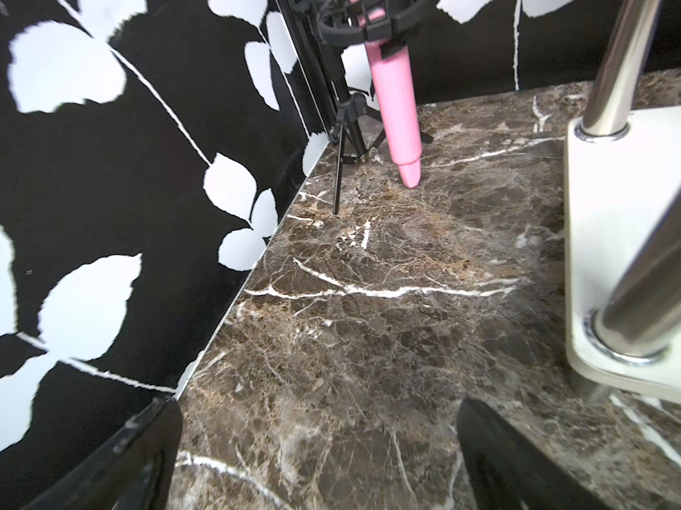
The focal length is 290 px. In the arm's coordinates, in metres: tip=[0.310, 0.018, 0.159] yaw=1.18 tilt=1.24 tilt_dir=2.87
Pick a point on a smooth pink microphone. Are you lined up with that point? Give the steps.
Smooth pink microphone: pixel (396, 97)
Where the gripper would land if lowered vertically: (393, 476)
Error right in the image ≈ 0.069 m
Error up in the image ≈ 0.245 m
Image right, in the arm's axes = (cos(yaw), sin(yaw)) = (cos(1.18), sin(1.18)) = (0.381, 0.925)
Image up, in the arm's axes = (-sin(yaw), cos(yaw)) = (-0.925, 0.381)
Move = error right × image right + error up × image up = 0.069 × (0.381, 0.925) + 0.245 × (-0.925, 0.381) = (-0.200, 0.157) m
Goal = tip + move = (0.310, 0.018) + (-0.200, 0.157) = (0.110, 0.175) m
Length of the move = √((-0.200)² + 0.157²) = 0.254 m
Lined up (within 0.02 m)? 0.254 ≥ 0.02, so no
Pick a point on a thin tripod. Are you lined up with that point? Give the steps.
Thin tripod: pixel (352, 129)
Where the gripper would land if lowered vertically: (393, 476)
Error right in the image ≈ 0.020 m (measured parallel to the ground, though from here the point appears left of the landing spot)
Error up in the image ≈ 0.333 m
Image right, in the arm's axes = (cos(yaw), sin(yaw)) = (cos(1.18), sin(1.18)) = (0.381, 0.925)
Image up, in the arm's axes = (-sin(yaw), cos(yaw)) = (-0.925, 0.381)
Move = error right × image right + error up × image up = 0.020 × (0.381, 0.925) + 0.333 × (-0.925, 0.381) = (-0.300, 0.145) m
Goal = tip + move = (0.310, 0.018) + (-0.300, 0.145) = (0.010, 0.163) m
Length of the move = √((-0.300)² + 0.145²) = 0.333 m
Lined up (within 0.02 m)? 0.333 ≥ 0.02, so no
